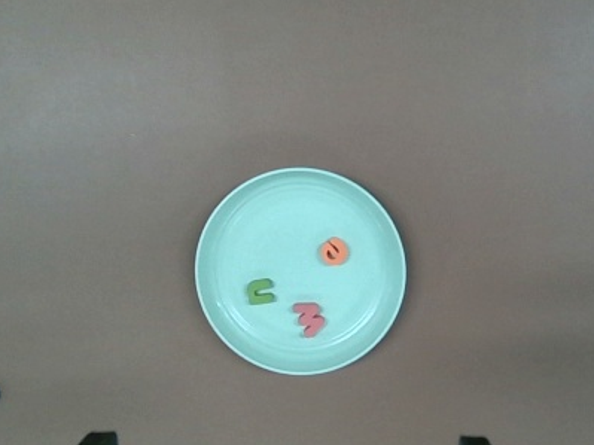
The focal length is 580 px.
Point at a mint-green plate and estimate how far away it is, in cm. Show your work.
Position in the image: (265, 232)
Edges: (195, 271), (405, 271)
Apparent size = 405 - 195 = 210 px
True size ~ 19.9 cm
Distance = focal length * true size / apparent size = 580 * 19.9 / 210 = 55.0 cm
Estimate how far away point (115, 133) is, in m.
0.555
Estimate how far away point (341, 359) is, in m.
0.562
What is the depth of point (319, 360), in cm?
56.6
